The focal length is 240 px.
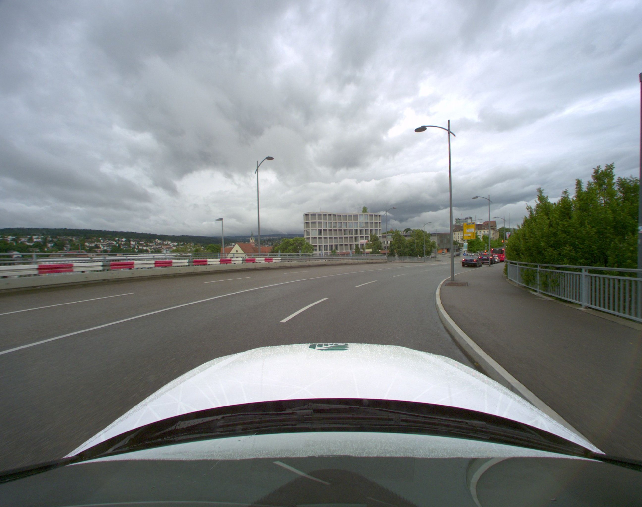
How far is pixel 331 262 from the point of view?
88.4 ft

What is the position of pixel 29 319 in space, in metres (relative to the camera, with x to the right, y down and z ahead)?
(-6.33, 1.44, 5.14)

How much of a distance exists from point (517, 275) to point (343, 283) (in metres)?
7.52

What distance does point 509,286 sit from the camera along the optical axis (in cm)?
968

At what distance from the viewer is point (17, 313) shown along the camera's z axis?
5.54 meters

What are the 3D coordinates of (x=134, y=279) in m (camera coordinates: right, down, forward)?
(-8.91, 1.26, 11.21)

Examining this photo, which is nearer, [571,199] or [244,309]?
[244,309]

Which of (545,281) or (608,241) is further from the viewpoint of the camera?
(545,281)

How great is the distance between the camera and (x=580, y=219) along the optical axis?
7.24m

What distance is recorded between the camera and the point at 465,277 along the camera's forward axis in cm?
1457

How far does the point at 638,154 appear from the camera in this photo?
16.6 feet

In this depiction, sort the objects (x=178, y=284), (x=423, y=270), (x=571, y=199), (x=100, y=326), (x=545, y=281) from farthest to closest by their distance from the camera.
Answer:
(x=423, y=270) > (x=178, y=284) > (x=545, y=281) > (x=571, y=199) > (x=100, y=326)

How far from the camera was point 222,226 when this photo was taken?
21.4 metres

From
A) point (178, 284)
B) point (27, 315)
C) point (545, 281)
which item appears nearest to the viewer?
point (27, 315)

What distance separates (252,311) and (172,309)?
6.99 ft

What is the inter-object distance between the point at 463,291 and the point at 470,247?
203ft

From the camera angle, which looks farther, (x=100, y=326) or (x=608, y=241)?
(x=608, y=241)

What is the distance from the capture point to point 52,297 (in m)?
7.53

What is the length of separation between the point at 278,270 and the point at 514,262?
15412mm

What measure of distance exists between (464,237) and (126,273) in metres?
58.4

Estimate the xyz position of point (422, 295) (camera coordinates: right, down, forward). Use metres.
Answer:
(3.68, 1.63, 9.13)

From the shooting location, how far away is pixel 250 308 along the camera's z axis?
6.33 m

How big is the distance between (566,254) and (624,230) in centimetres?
121
